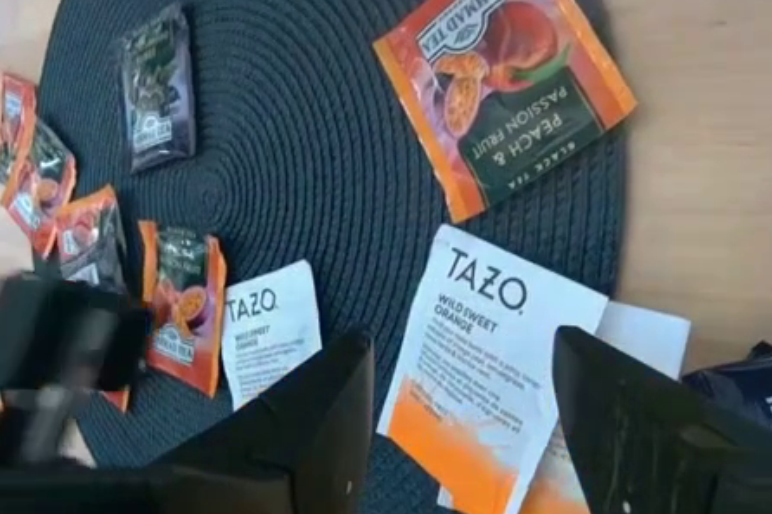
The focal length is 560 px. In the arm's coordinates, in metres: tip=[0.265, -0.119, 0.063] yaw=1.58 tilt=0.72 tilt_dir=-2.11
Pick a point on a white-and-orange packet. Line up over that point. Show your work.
White-and-orange packet: pixel (485, 372)
Where the gripper would land: (589, 324)
Offset right in the image ≈ -0.031 m
Offset up in the image ≈ -0.017 m
Image right, in the arm's axes = (cos(yaw), sin(yaw)) = (cos(1.58), sin(1.58)) = (-0.009, 1.000)
Image up, in the arm's axes = (-sin(yaw), cos(yaw)) = (-1.000, -0.009)
Move = offset right × image right + offset up × image up = -0.031 × (-0.009, 1.000) + (-0.017) × (-1.000, -0.009) = (0.017, -0.031) m
Goal = tip + move = (0.265, -0.119) + (0.017, -0.031) = (0.282, -0.150) m
Length of the move = √(0.017² + (-0.031)²) = 0.035 m
Lined up to begin with (within 0.02 m)? 0.035 ≥ 0.02, so no
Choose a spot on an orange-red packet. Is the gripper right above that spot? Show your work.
Orange-red packet: pixel (508, 77)
Where the gripper would land: (589, 324)
Offset right in the image ≈ -0.023 m
Offset up in the image ≈ 0.073 m
Image right, in the arm's axes = (cos(yaw), sin(yaw)) = (cos(1.58), sin(1.58)) = (-0.009, 1.000)
Image up, in the arm's axes = (-sin(yaw), cos(yaw)) = (-1.000, -0.009)
Move = offset right × image right + offset up × image up = -0.023 × (-0.009, 1.000) + 0.073 × (-1.000, -0.009) = (-0.073, -0.024) m
Goal = tip + move = (0.265, -0.119) + (-0.073, -0.024) = (0.192, -0.143) m
Length of the move = √((-0.073)² + (-0.024)²) = 0.077 m
Lined up (within 0.02 m)? 0.077 ≥ 0.02, so no
